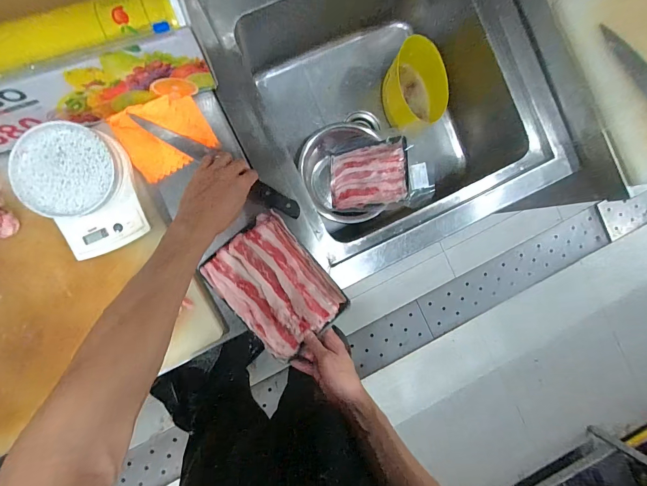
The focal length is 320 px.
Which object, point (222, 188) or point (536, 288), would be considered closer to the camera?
point (222, 188)

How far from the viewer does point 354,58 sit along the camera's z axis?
906mm

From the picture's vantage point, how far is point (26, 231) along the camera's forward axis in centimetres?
49.8

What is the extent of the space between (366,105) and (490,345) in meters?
1.22

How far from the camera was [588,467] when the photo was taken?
53.17 inches

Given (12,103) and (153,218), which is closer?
(12,103)

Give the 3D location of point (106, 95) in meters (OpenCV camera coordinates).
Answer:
(-0.314, -0.212, 0.468)

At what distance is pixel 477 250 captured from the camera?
4.764 ft

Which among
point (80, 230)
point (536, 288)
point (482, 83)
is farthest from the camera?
point (536, 288)

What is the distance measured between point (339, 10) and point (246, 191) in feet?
2.21

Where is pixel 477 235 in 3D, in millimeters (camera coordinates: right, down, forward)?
(688, -32, 1445)

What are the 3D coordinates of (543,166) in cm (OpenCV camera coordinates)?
(47.2, -16.3, 69.6)

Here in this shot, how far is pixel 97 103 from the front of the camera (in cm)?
48.2

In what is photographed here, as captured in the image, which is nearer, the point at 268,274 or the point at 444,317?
the point at 268,274

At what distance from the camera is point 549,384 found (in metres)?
1.47

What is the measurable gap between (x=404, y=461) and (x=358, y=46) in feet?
3.16

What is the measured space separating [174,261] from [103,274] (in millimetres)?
228

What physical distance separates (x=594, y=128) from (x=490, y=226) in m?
0.83

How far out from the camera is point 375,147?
0.83 metres

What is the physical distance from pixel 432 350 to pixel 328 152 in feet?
3.33

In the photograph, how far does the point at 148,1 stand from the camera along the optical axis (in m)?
0.44

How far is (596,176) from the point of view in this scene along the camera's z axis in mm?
678

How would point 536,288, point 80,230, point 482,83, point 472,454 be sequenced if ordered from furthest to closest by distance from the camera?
1. point 536,288
2. point 472,454
3. point 482,83
4. point 80,230
